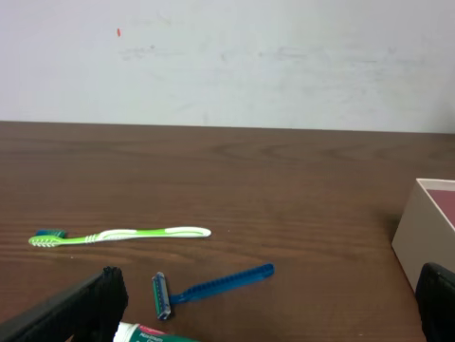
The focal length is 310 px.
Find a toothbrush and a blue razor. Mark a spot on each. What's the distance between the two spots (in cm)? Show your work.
Toothbrush: pixel (49, 237), depth: about 32.9 cm
Blue razor: pixel (220, 285), depth: about 29.0 cm
Difference across the image: about 19.4 cm
Depth difference = 32.9 - 29.0 = 3.9 cm
Straight-line distance = sqrt(difference across the image^2 + depth difference^2) = sqrt(19.4^2 + 3.9^2) = 19.8 cm
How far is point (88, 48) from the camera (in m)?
0.529
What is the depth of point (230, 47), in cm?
54.3
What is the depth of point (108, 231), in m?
0.346
